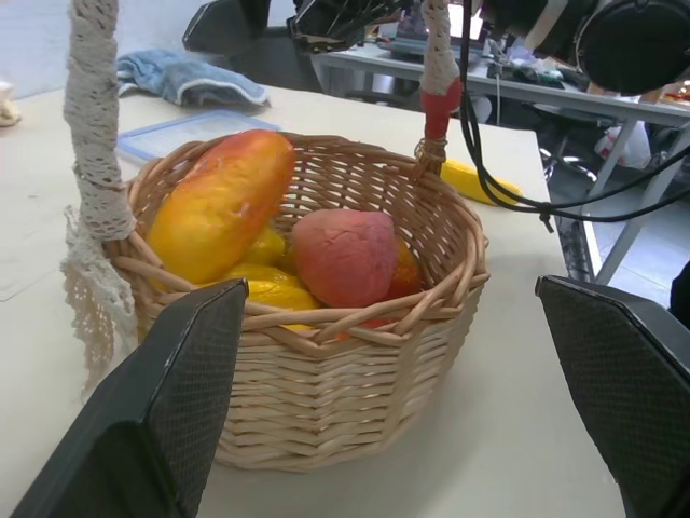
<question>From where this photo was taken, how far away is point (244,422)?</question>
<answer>17.4 centimeters</answer>
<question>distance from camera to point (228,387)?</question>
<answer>8.7 centimeters</answer>
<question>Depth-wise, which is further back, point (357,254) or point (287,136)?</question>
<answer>Point (287,136)</answer>
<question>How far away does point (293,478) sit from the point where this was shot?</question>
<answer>20.7 centimeters</answer>
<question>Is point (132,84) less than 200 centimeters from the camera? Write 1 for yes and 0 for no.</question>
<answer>1</answer>
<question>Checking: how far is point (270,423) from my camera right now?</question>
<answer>17.5 centimeters</answer>
